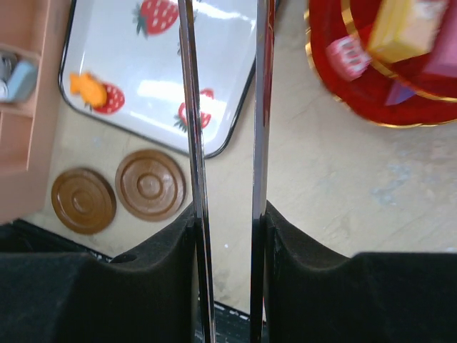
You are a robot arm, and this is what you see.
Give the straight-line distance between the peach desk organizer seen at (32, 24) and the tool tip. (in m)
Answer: About 0.449 m
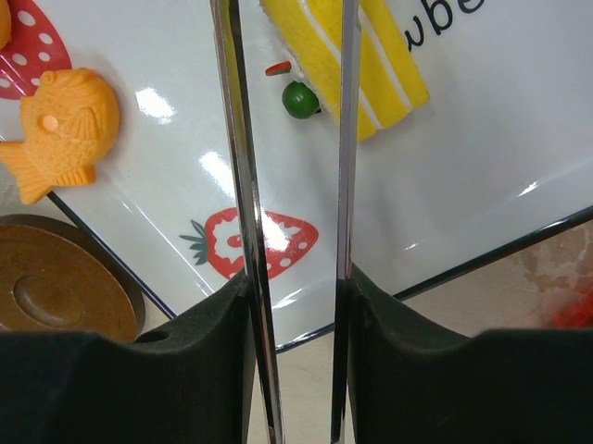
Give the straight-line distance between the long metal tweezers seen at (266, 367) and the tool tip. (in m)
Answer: About 0.045 m
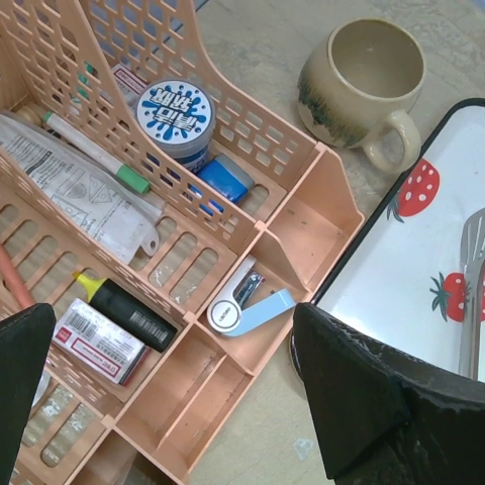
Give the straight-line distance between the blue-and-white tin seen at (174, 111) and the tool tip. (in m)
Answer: About 0.208 m
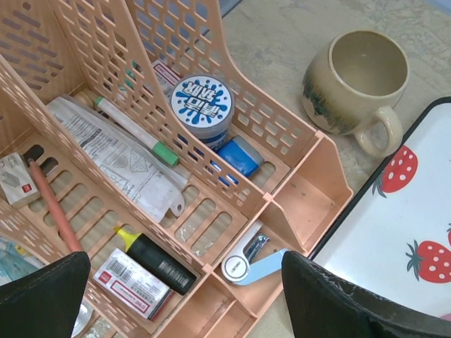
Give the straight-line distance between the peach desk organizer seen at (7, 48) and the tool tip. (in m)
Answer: About 0.261 m
